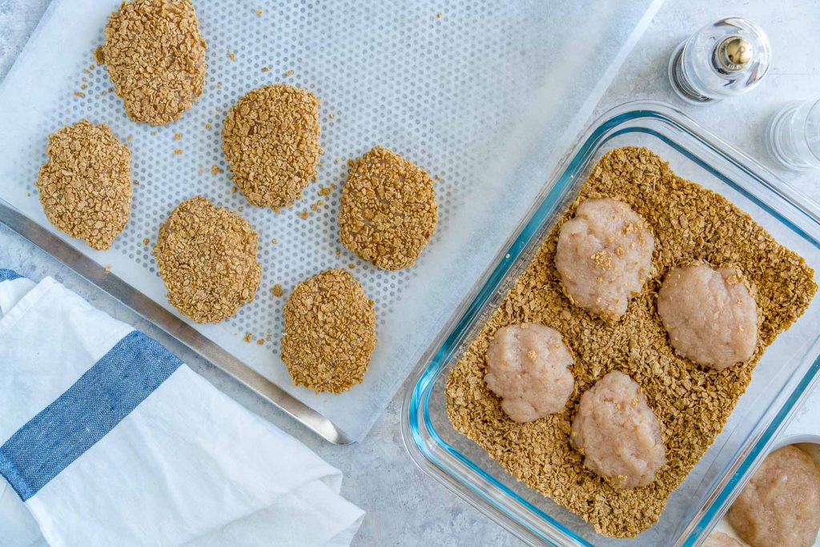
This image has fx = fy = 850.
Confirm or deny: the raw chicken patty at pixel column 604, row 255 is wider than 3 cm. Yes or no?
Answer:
yes
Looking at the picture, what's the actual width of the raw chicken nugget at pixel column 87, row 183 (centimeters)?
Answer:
about 4.8 cm
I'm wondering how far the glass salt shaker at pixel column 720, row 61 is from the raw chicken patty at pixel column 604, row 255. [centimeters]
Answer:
about 11.2 cm
